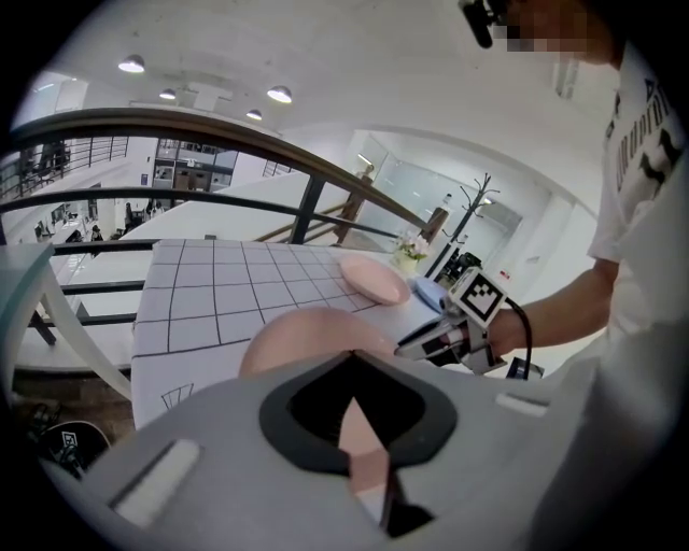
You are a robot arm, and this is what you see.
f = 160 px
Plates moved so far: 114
What's the depth to the spot at (x=365, y=309)?

37 centimeters

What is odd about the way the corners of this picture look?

They're blacked out by the wide-angle lens

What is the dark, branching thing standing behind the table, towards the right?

A coat stand

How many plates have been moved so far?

So far, 114 plates have been moved.

Given the dark branching coat stand @ (x=476, y=206) and the spot at (x=443, y=262), return the one closer to the camera.

The dark branching coat stand @ (x=476, y=206)

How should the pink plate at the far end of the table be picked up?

Grip it gently by the rim

